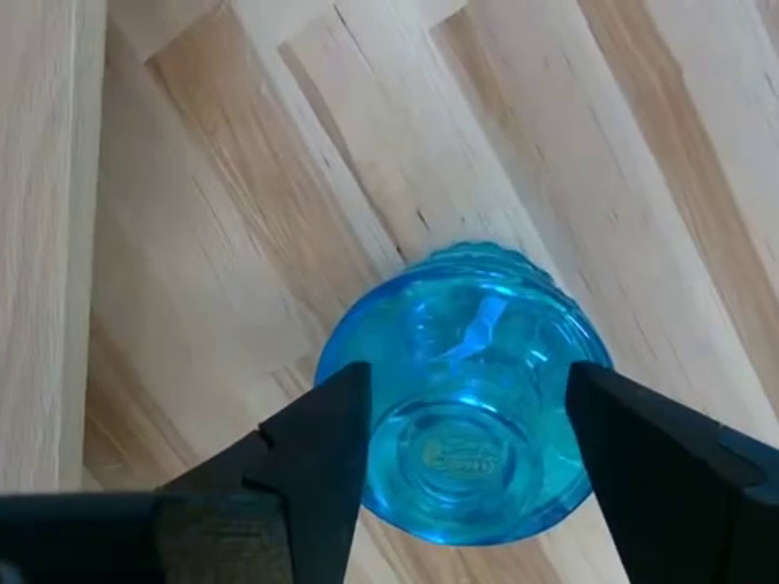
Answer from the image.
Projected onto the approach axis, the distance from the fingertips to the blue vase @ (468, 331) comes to 0.006 meters.
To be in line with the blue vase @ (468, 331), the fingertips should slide 0.003 meters to the left.
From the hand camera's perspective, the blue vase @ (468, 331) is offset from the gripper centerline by 0.008 meters up.
